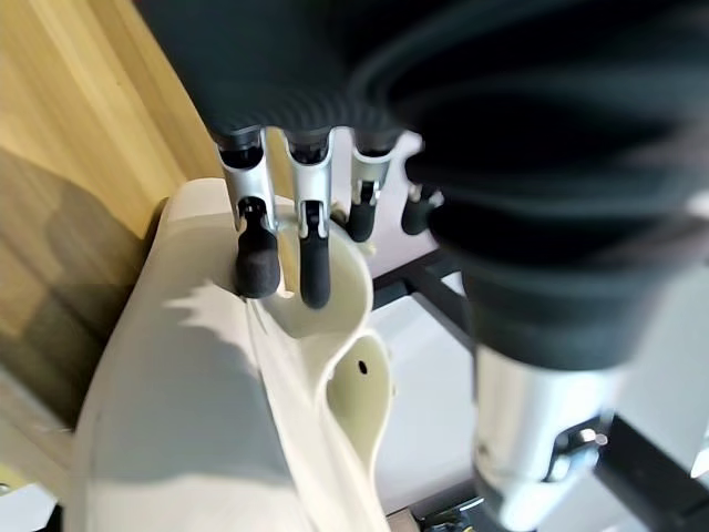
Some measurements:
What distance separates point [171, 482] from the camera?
Approximately 61 mm.
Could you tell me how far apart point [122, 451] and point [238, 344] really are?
Approximately 31 mm.
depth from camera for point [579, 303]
Approximately 54 mm.
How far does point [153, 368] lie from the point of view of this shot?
Approximately 76 mm.
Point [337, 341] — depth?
Approximately 137 mm.
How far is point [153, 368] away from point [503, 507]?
Approximately 101 mm.
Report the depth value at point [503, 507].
Approximately 100 mm.
